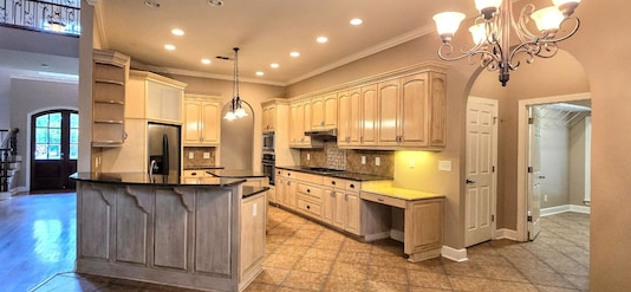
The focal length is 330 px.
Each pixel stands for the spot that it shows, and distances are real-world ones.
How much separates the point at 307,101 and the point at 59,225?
15.1 feet

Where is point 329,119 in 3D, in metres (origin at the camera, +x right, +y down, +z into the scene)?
(0.22, -0.45, 5.60)

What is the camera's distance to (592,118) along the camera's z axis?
2.78 m

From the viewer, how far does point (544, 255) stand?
163 inches

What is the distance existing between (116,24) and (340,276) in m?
4.11

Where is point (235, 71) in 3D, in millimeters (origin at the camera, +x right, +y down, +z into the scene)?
(-1647, -1532, 6629)

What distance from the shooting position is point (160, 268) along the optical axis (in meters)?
3.03

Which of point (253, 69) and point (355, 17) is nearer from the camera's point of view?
point (355, 17)

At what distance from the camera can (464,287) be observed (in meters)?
3.15

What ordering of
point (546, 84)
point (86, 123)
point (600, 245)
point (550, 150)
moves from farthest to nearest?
point (550, 150), point (546, 84), point (86, 123), point (600, 245)

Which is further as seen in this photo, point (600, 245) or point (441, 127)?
point (441, 127)

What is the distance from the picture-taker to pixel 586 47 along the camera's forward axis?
281cm

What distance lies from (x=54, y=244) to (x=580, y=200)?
925 centimetres

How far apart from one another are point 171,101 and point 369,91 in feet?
11.2

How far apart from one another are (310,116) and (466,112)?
9.61 ft

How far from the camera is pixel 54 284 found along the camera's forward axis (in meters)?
2.93

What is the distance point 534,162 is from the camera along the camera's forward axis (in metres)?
4.89

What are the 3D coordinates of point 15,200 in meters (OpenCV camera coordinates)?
(-6.83, 1.24, 7.16)

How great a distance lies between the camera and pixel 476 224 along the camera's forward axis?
459cm

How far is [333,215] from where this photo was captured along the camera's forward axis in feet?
16.4

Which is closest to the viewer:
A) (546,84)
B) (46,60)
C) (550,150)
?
(546,84)

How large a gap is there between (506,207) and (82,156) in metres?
5.66

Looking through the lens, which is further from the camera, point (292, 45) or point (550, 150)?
point (550, 150)
